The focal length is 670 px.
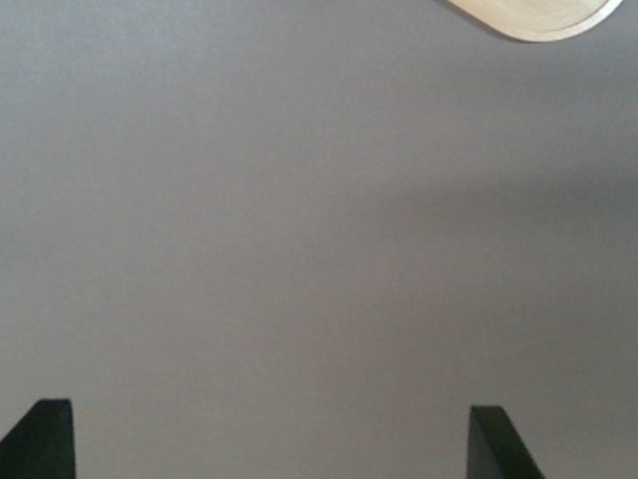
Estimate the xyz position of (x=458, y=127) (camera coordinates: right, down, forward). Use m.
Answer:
(0.108, -0.087, 0.516)

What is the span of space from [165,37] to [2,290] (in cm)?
25.4

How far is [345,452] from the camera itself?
0.605 m

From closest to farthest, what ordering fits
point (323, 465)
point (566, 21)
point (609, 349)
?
point (566, 21) → point (609, 349) → point (323, 465)

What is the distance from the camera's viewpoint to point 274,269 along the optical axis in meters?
0.554

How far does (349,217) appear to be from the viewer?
0.539 meters

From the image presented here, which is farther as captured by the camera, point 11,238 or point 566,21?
point 11,238

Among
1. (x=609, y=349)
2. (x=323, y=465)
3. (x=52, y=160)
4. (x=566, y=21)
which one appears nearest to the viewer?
(x=566, y=21)

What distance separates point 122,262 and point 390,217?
223mm

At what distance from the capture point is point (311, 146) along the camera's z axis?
0.522 meters

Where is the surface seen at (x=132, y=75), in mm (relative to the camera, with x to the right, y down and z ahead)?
(-143, -126, 507)

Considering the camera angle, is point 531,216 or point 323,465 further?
point 323,465

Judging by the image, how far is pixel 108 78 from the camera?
508 millimetres

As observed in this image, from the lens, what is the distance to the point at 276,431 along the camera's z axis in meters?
0.599

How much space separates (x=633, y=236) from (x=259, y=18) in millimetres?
343

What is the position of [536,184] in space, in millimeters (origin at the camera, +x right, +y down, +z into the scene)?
(171, -44, 529)

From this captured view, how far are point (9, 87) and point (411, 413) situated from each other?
0.425 m

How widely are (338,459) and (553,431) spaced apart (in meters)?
0.188

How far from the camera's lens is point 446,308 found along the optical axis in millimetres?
561

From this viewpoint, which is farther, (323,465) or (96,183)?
(323,465)

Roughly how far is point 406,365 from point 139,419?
23.7cm

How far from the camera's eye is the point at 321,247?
54.7 cm

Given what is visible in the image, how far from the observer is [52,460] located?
0.472 feet
